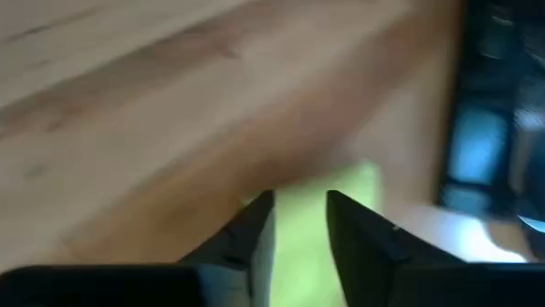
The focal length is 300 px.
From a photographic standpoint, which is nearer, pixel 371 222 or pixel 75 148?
pixel 371 222

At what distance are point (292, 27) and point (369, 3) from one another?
66mm

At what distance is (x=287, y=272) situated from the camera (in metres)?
0.154

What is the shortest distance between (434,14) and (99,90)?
0.236 m

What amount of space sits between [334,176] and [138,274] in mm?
147

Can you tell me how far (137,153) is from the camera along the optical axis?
0.390 feet

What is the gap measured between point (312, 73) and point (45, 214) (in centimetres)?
13.5

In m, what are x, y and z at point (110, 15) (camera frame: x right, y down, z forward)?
(-0.062, -0.053, 0.114)

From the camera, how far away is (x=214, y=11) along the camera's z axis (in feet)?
0.442

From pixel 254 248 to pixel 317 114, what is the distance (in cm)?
11.5

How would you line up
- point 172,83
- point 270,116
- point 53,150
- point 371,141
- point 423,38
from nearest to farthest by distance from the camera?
point 53,150 < point 172,83 < point 270,116 < point 371,141 < point 423,38

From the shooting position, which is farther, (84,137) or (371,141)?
(371,141)

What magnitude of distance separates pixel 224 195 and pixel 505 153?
225 mm

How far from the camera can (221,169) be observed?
13.7 cm

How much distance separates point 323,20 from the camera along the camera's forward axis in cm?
16.7

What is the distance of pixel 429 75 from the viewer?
0.724 ft

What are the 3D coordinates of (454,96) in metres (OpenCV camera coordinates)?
(0.148, -0.046, 0.237)

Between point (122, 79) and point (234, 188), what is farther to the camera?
point (234, 188)

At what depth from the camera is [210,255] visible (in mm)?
60

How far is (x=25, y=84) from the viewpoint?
0.101 meters

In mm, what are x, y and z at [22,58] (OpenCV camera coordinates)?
(-85, -32, 100)

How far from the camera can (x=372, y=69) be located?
0.188m

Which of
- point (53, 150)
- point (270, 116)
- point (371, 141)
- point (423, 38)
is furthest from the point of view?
point (423, 38)
